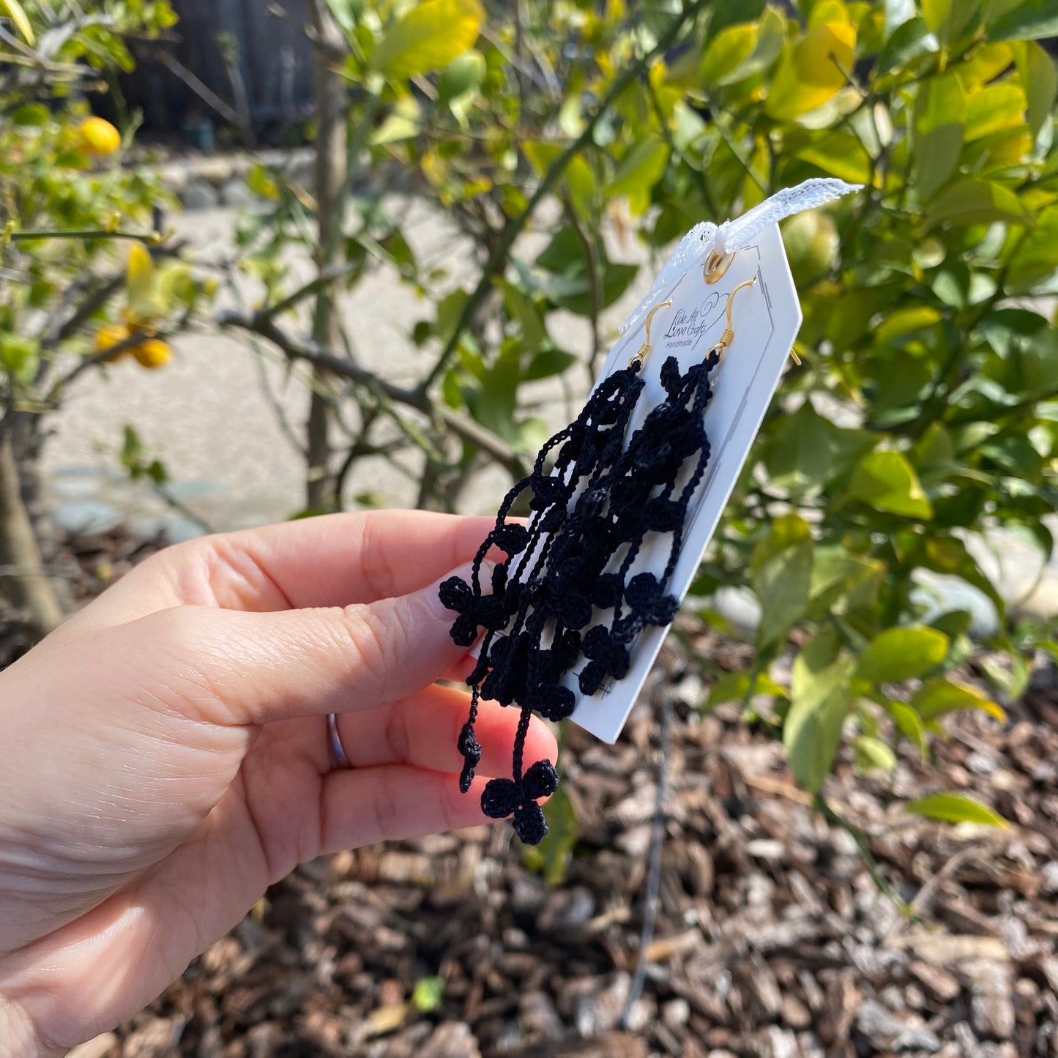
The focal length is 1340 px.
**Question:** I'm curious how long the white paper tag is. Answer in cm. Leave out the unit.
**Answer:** 9.6

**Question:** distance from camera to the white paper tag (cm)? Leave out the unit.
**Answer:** 23.6

